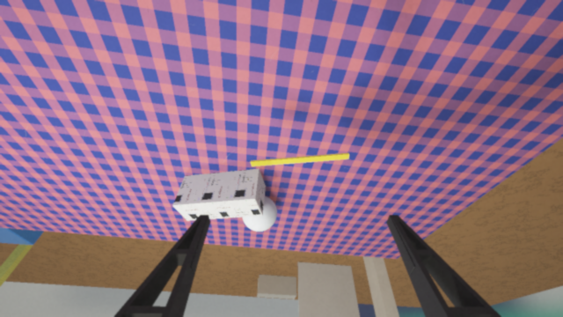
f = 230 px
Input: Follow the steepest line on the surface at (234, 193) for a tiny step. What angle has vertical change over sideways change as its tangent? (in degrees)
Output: 90
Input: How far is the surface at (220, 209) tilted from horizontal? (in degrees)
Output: 0
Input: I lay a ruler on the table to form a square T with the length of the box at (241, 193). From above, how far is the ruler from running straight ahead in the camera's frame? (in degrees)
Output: 10
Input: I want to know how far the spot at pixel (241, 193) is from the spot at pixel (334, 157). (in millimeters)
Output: 160
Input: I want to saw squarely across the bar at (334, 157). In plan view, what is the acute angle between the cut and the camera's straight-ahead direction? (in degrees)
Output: 8
